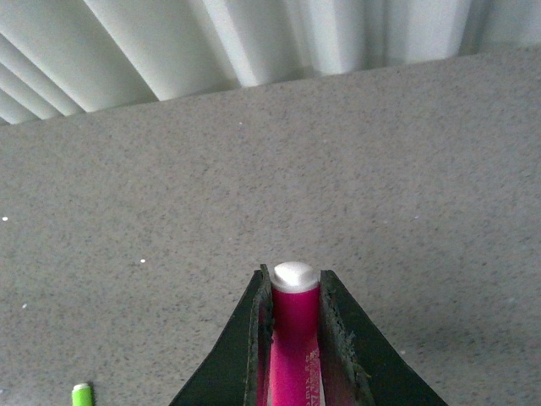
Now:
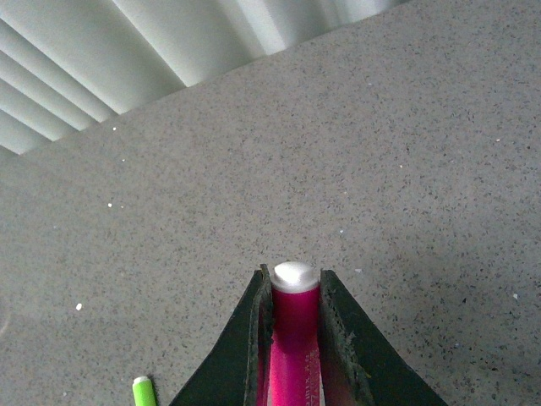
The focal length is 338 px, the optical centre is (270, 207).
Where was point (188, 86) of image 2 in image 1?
[160, 100]
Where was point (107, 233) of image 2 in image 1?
[62, 235]
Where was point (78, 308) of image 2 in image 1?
[23, 307]
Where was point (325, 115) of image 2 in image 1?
[282, 162]
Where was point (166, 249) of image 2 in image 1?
[120, 262]
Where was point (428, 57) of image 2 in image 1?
[376, 128]
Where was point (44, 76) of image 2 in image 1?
[11, 65]
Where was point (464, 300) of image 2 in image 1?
hidden
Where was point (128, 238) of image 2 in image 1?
[83, 244]
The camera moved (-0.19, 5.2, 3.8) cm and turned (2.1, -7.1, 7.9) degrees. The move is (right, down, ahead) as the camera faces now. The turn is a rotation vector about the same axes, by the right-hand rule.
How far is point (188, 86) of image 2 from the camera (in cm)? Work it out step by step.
Same point in image 1: (160, 100)
Lens distortion: small
Corrected for the turn = (160, 100) rotated by (-2.1, 7.1, -7.9) degrees = (193, 129)
Shift in y = 129 − 86 = 43 px
Pixels from centre = 129 − 207 = -78 px
Depth = (focal length × move down − pixels from centre × move ahead) ÷ shift = (338 × 5.2 − (-78) × 3.8) ÷ 43 = (1757.6 − (-296.4)) ÷ 43 = 2054 ÷ 43 = 47.8 cm
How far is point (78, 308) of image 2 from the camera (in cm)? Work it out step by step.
Same point in image 1: (23, 307)
Lens distortion: small
Corrected for the turn = (23, 307) rotated by (-2.1, 7.1, -7.9) degrees = (95, 341)
Shift in y = 341 − 308 = 33 px
Pixels from centre = 341 − 207 = 134 px
Depth = (focal length × move down − pixels from centre × move ahead) ÷ shift = (338 × 5.2 − 134 × 3.8) ÷ 33 = (1757.6 − 509.2) ÷ 33 = 1248.4 ÷ 33 = 37.8 cm
